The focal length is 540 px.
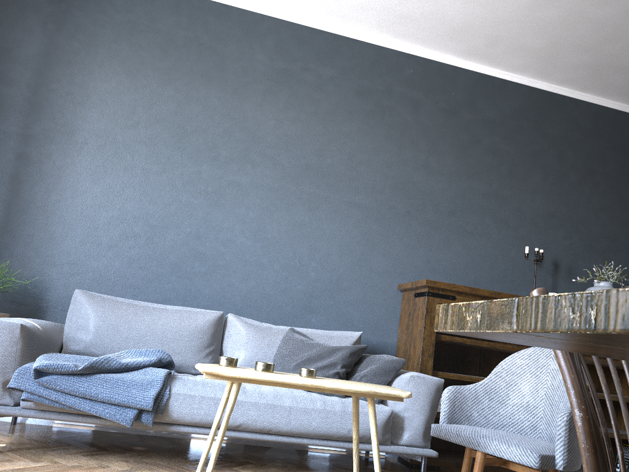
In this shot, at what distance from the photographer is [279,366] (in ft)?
9.96

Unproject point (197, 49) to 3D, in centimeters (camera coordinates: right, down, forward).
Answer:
(-81, -135, 377)

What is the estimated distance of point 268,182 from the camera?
3753mm

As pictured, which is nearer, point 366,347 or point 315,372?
point 315,372

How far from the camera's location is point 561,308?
1.34 ft

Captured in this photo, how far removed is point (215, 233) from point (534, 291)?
9.46 ft

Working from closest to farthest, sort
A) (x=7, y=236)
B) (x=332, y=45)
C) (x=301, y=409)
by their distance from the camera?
(x=301, y=409), (x=7, y=236), (x=332, y=45)

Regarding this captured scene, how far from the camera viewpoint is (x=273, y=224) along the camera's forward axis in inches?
146

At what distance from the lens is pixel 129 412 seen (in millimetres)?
2386

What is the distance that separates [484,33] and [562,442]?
297cm

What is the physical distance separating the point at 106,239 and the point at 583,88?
12.6 ft

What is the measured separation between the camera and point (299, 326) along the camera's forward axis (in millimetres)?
3657

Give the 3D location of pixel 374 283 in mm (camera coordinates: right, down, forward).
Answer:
(421, 269, 3831)

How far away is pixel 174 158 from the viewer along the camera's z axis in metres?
3.62

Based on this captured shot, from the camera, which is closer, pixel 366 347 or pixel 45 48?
pixel 366 347

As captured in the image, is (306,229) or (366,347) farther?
(306,229)

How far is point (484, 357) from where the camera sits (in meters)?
3.90

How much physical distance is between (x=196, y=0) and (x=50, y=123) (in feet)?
4.33

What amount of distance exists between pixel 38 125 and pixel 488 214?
318cm

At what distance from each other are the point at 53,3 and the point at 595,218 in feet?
14.0

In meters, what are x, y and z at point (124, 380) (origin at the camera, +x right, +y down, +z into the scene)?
(-0.87, 0.62, 2.49)

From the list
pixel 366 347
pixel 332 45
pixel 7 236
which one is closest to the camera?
pixel 366 347

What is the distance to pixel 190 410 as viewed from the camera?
8.20ft
